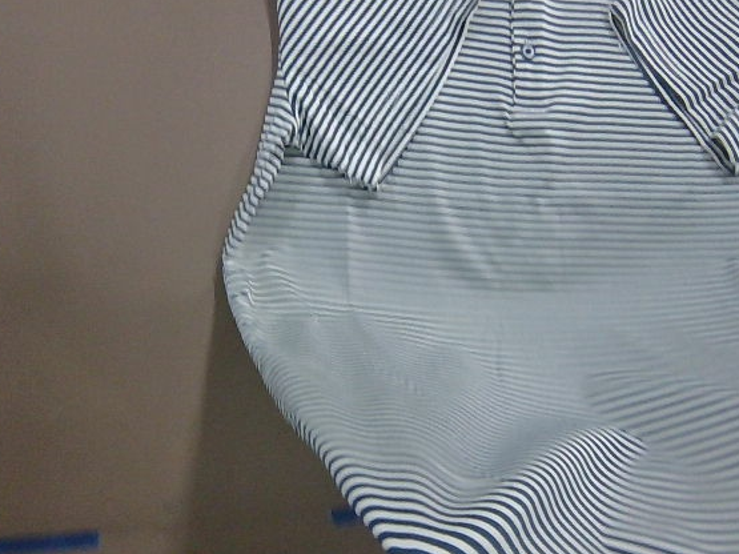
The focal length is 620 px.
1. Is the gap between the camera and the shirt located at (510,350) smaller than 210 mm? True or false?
False
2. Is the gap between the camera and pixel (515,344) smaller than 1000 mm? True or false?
True
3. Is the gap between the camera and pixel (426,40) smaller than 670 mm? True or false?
True
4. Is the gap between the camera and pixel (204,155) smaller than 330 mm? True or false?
False
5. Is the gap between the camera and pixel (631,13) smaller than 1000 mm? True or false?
True
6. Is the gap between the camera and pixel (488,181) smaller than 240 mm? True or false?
False
